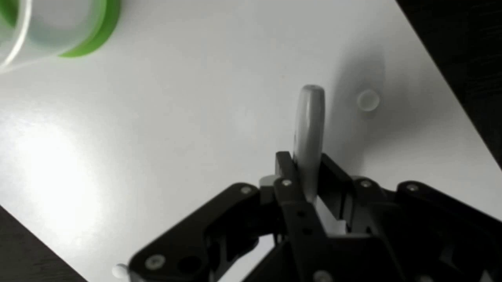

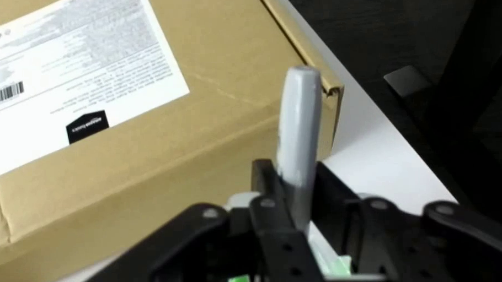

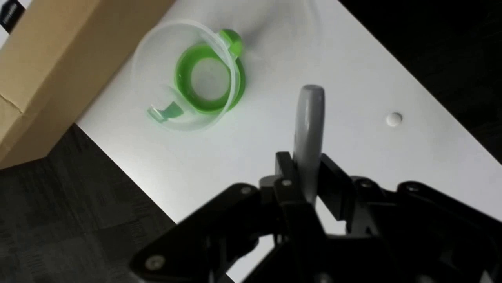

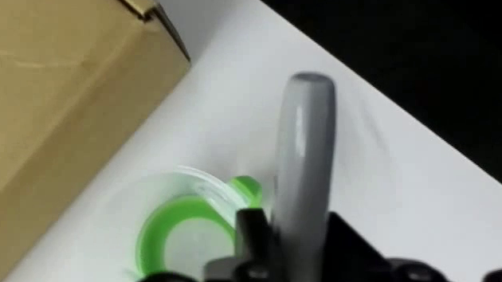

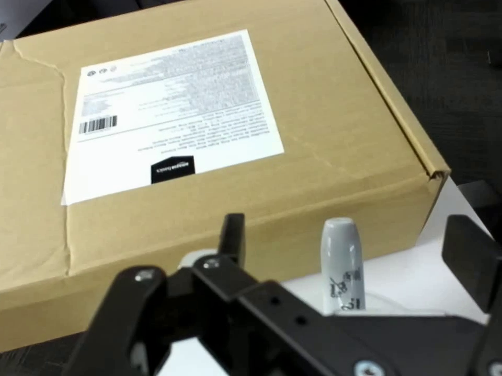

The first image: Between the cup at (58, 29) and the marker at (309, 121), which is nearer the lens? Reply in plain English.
The marker sits closer.

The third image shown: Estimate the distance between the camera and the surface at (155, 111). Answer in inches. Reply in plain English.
I'd estimate 10.4 inches.

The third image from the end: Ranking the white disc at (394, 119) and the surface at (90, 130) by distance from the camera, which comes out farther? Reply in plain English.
The surface at (90, 130) is more distant.

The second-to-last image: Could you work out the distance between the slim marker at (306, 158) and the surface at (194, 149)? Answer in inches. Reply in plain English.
Best guess: 8.3 inches.

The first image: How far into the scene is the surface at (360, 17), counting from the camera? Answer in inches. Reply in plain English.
I'd say 6.0 inches.

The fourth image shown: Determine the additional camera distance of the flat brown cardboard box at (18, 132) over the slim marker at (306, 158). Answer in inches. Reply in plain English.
Roughly 5.2 inches farther from the camera.

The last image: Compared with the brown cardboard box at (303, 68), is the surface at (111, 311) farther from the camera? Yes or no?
no

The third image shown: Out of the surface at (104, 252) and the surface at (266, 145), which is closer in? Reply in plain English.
The surface at (266, 145) is the nearer one.

